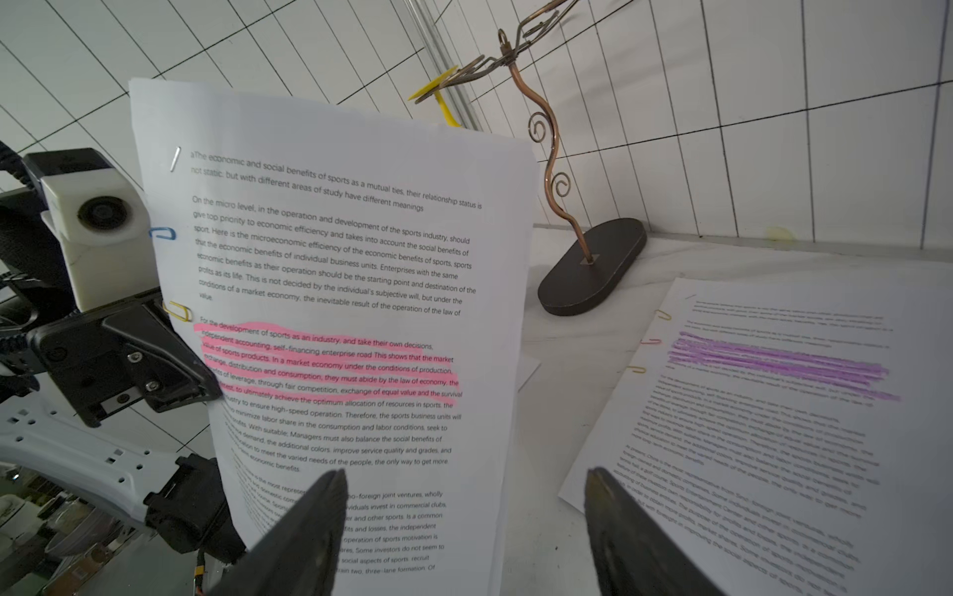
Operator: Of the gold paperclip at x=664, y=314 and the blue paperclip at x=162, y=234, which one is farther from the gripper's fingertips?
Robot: the gold paperclip
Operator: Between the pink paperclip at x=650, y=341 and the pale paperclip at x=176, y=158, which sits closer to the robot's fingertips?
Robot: the pale paperclip
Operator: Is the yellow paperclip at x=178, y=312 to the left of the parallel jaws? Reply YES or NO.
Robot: YES
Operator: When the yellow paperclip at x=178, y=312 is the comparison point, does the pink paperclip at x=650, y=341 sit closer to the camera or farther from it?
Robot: farther
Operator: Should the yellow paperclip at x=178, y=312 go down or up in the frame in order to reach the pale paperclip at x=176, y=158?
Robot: up
